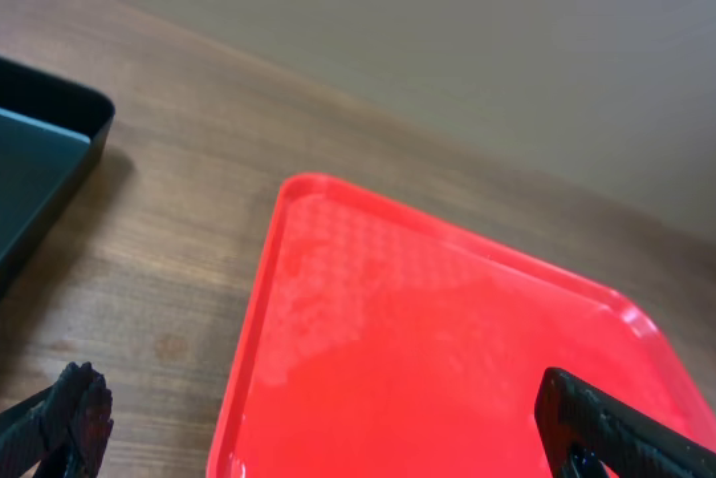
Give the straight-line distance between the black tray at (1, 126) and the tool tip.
12.6 in.
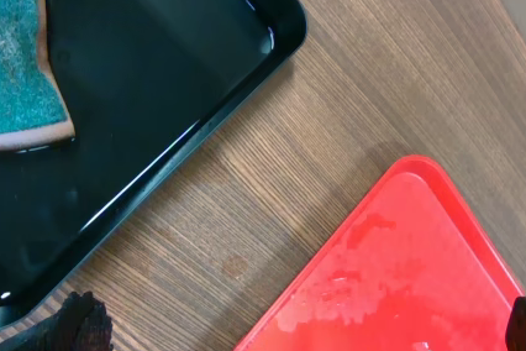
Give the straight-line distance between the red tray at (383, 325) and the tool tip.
10.8 in.
